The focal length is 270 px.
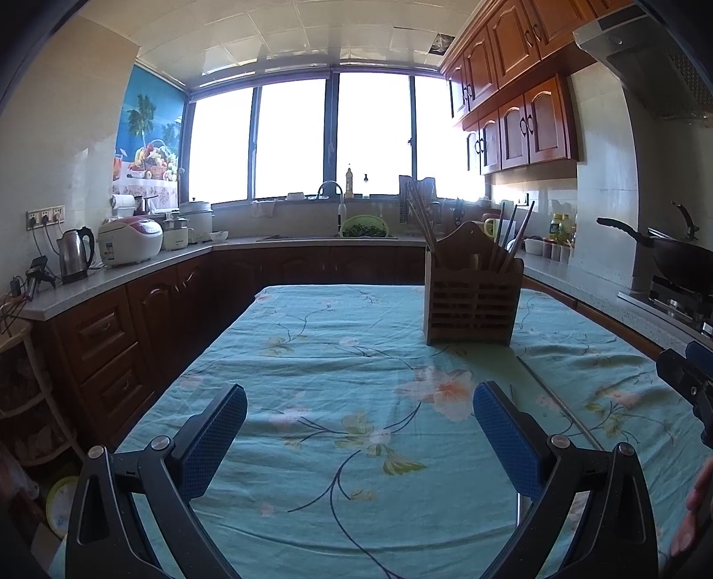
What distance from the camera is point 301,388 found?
294mm

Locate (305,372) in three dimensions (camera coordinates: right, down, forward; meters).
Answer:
(-0.068, 0.082, 0.325)

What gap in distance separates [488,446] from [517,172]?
169.1cm

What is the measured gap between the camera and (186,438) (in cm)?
6.3

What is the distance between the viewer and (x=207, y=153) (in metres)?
1.837

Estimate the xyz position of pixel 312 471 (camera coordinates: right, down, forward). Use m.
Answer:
(-0.038, 0.130, 0.184)

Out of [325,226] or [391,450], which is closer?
[391,450]

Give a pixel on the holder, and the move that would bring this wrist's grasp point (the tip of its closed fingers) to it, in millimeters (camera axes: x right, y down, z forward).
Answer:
(472, 303), offset (162, -37, 246)

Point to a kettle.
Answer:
(75, 254)

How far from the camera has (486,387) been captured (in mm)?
99

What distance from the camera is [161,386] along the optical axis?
0.924m

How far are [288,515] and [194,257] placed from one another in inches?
55.43

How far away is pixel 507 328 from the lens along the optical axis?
384 mm

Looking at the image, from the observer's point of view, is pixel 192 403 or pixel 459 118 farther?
pixel 459 118

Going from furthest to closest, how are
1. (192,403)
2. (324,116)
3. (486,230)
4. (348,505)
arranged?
1. (324,116)
2. (486,230)
3. (192,403)
4. (348,505)

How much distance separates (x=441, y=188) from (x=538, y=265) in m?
1.385

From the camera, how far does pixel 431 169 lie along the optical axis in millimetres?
1954

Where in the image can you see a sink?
(297, 237)

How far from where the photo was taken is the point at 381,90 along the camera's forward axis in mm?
1741

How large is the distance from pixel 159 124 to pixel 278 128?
1.022 meters
